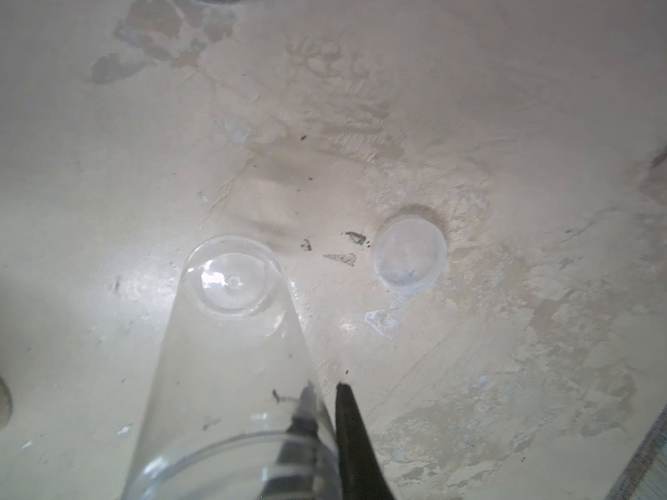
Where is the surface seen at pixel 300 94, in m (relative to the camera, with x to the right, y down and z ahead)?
(-0.021, -0.095, 0.182)

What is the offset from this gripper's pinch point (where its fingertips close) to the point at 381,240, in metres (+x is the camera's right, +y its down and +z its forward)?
(0.038, -0.057, 0.115)

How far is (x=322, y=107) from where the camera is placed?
186 millimetres

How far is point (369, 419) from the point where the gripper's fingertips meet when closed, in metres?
0.201

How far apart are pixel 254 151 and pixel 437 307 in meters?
0.184

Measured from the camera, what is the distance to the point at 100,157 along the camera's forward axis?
0.179 metres

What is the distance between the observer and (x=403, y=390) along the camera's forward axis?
0.261m

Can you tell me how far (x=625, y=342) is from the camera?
27.3 cm

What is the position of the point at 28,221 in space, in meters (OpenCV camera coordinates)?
(-0.207, -0.018, 0.185)

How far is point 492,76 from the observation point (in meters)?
0.192

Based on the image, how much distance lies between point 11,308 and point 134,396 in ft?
0.351

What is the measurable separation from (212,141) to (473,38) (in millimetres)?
182

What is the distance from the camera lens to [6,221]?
0.601 ft

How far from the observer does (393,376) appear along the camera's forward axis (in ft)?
0.839

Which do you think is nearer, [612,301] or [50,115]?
[50,115]

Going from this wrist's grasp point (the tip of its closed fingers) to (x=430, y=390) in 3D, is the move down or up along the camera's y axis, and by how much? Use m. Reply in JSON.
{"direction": "down", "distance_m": 0.071}

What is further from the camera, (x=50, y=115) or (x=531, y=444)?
(x=531, y=444)

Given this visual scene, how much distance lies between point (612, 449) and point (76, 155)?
1.805ft

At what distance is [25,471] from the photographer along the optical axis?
240 millimetres

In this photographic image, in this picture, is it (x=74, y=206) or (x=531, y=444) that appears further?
(x=531, y=444)

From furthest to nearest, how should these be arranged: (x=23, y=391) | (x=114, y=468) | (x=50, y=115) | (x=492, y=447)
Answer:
(x=492, y=447), (x=114, y=468), (x=23, y=391), (x=50, y=115)

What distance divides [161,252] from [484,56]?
0.838 ft

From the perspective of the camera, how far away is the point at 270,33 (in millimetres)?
171

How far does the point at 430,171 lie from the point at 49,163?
257 millimetres

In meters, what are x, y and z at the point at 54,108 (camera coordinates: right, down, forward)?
(-0.173, -0.082, 0.169)

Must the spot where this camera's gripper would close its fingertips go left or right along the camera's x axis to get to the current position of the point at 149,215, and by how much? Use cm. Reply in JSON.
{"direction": "left", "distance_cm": 12.7}

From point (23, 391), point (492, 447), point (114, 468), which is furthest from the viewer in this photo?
point (492, 447)
